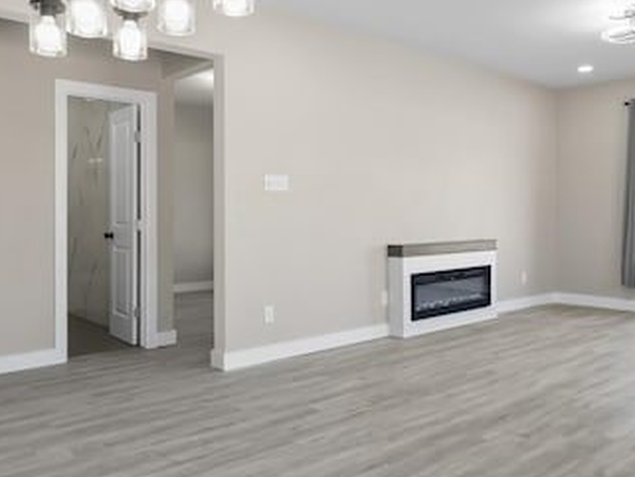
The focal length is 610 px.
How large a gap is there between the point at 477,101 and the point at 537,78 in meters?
1.05

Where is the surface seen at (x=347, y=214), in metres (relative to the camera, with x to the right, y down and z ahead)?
(0.28, -0.23, 5.50)

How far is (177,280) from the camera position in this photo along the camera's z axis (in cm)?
971

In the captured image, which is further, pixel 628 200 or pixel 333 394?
pixel 628 200

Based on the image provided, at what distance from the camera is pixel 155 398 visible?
4100mm

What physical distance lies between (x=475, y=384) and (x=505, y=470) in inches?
53.5

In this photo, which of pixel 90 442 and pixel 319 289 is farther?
pixel 319 289

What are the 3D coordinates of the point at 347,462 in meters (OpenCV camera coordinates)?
(0.15, 1.05, 3.01)

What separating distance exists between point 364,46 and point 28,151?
2.97 metres

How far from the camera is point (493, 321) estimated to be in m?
6.52

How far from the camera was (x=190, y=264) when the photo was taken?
387 inches

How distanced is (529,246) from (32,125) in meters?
5.57

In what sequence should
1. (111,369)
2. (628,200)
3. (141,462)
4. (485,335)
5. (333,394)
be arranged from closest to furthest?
(141,462) → (333,394) → (111,369) → (485,335) → (628,200)

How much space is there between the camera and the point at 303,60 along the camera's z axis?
5095mm

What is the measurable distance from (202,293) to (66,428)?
18.7 ft

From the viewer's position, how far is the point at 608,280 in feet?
24.0

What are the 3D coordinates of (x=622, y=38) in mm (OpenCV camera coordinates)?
(2563, -1679, 4779)

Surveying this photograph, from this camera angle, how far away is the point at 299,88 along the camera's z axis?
5.09 meters

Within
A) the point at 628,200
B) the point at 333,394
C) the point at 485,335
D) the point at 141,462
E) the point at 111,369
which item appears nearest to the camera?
the point at 141,462

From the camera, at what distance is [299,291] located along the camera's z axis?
5183mm

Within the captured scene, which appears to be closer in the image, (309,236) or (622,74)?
(309,236)

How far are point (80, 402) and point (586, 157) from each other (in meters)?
6.33

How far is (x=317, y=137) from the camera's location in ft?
17.2
